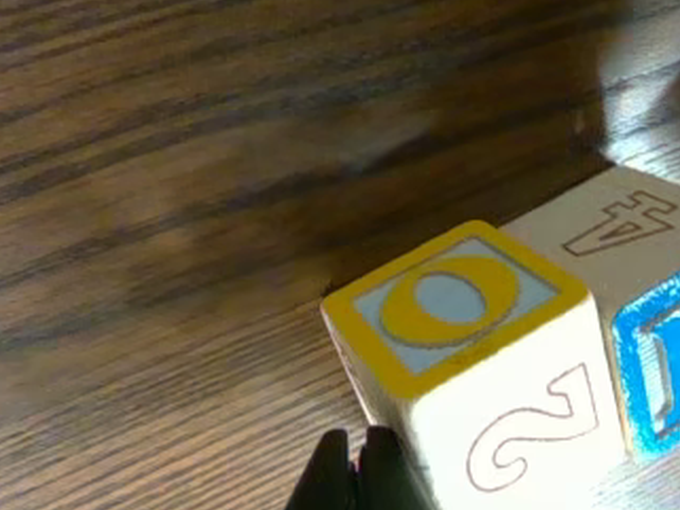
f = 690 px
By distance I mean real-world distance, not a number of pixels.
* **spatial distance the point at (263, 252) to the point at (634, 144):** 7cm
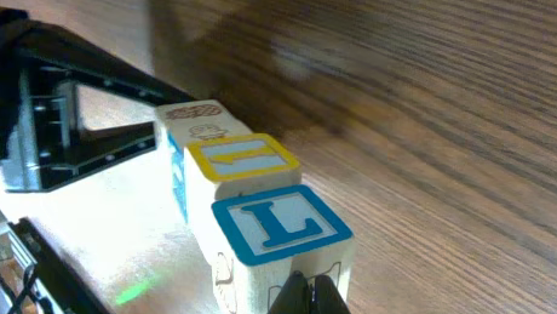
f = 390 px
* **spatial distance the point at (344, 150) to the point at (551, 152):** 7cm
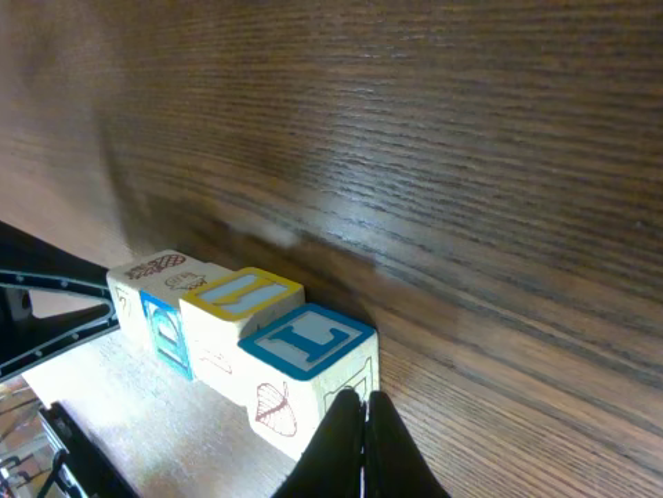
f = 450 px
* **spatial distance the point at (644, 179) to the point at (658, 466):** 6cm
